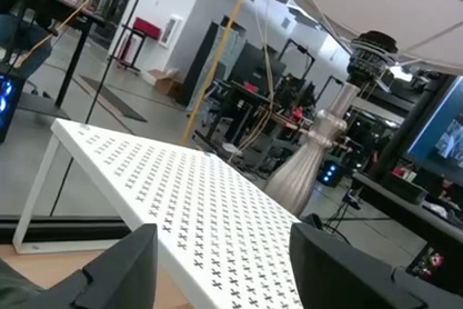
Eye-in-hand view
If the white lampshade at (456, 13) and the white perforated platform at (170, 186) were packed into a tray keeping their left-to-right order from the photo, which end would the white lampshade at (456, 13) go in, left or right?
right

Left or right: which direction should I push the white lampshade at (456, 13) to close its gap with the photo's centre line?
left

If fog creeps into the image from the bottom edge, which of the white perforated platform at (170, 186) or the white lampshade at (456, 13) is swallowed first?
the white perforated platform

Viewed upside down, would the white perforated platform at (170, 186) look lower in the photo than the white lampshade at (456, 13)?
no

